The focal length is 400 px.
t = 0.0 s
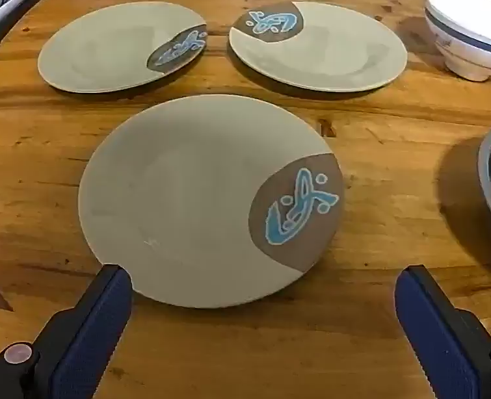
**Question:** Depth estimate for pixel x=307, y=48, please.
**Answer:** About 31.8 centimeters from the camera.

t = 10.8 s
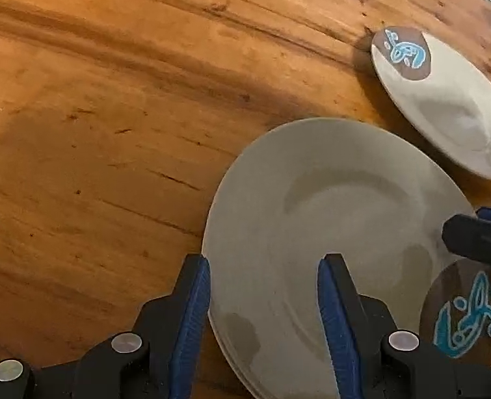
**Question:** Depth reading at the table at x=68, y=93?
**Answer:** Looks like 18.0 centimeters.

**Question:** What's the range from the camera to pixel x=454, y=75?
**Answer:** Pixel x=454, y=75 sits about 28.7 centimeters away.

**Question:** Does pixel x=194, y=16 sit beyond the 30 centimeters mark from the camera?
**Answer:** Nope.

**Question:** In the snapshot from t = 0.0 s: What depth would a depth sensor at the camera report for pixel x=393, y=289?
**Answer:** Approximately 19.4 centimeters.

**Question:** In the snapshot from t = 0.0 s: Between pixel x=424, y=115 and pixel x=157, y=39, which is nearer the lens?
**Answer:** That's pixel x=424, y=115.

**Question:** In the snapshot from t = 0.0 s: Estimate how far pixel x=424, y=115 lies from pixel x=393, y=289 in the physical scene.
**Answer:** Around 15.2 centimeters.

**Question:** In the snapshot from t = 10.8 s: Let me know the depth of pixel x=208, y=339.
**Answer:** The camera is 14.5 centimeters from pixel x=208, y=339.

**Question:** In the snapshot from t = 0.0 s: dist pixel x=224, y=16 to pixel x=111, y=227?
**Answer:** I'd say 26.3 centimeters.

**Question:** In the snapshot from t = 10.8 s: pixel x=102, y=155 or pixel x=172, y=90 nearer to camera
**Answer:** Pixel x=102, y=155.

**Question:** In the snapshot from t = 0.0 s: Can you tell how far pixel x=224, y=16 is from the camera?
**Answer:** It's roughly 36.9 centimeters from the lens.

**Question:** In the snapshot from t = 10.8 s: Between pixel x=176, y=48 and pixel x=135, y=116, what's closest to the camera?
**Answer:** Pixel x=135, y=116 is closest.

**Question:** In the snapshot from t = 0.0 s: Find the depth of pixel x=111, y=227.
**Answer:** Around 20.4 centimeters.

